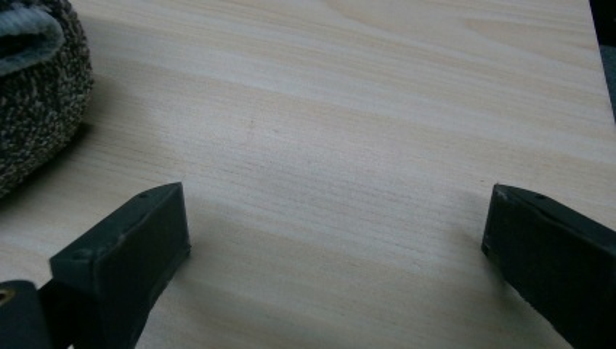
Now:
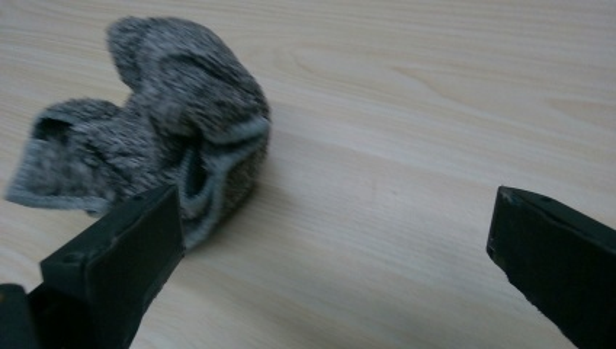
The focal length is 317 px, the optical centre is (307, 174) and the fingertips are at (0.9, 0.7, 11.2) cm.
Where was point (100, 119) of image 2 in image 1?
out of view
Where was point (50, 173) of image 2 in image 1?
out of view
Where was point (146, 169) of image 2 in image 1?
out of view
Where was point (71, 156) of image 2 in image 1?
out of view
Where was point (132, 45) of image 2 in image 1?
out of view
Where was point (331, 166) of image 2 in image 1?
[198, 102]
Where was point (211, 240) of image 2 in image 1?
[14, 206]
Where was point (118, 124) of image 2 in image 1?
out of view
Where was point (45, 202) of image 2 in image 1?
out of view
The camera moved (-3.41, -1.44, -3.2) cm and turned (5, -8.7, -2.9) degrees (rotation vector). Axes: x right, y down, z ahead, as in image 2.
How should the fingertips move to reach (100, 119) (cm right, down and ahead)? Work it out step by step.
In image 1: out of view, so can't triangulate
Estimated depth ≈ 12.5 cm
Right of the camera = (x − centre x) × depth / focal length = (100 − 307) × 12.5 / 317 = -8.2 cm
Down from the camera = (y − centre y) × depth / focal length = (119 − 174) × 12.5 / 317 = -2.2 cm
From the fingertips = (right, down, depth) − fingertips = (-8.2, -2.2, 12.5) − (0.9, 0.7, 11.2) = (-9.1, -2.9, 1.3) cm
Between the fingers? no
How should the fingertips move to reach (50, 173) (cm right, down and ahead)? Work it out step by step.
In image 1: out of view, so can't triangulate
Estimated depth ≈ 12.1 cm
Right of the camera = (x − centre x) × depth / focal length = (50 − 307) × 12.1 / 317 = -9.8 cm
Down from the camera = (y − centre y) × depth / focal length = (173 − 174) × 12.1 / 317 = 0.0 cm
From the fingertips = (right, down, depth) − fingertips = (-9.8, 0.0, 12.1) − (0.9, 0.7, 11.2) = (-10.7, -0.7, 0.9) cm
Between the fingers? no
